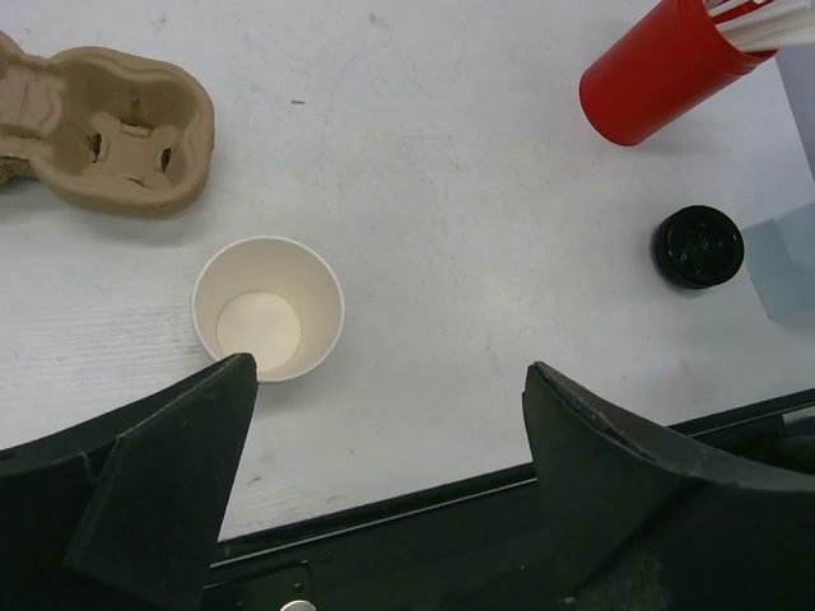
Question: In image coordinates where x increases rightward, what sign, negative or positive, does the horizontal displacement from the tan cup to the brown moulded cup carrier have?
Answer: negative

Question: Which way, left or right in the camera's view, would the brown moulded cup carrier move if kicked on the side turned away from the tan cup?
Answer: right

